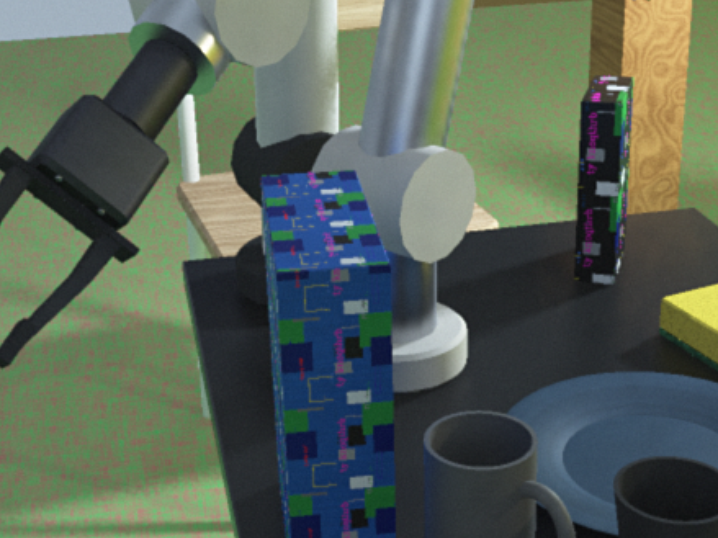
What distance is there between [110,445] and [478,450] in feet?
5.22

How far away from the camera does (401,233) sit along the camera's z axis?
98.0 centimetres

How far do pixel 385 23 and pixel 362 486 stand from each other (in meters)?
0.40

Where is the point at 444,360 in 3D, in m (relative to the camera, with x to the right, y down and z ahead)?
(0.069, 0.074, 1.046)

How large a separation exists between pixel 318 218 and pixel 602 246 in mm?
518

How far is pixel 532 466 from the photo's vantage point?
2.508 ft

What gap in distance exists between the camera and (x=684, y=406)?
3.272 ft

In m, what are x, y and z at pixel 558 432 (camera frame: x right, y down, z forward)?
(0.150, 0.123, 0.970)

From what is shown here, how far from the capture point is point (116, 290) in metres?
2.93

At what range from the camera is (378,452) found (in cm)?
74.6

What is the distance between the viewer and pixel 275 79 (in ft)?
3.73

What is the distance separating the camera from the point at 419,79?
3.235ft

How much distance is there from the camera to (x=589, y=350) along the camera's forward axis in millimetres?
1106

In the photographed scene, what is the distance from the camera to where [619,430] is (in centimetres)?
97.6

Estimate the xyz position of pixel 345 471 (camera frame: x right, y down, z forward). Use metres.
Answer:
(-0.008, 0.117, 0.749)
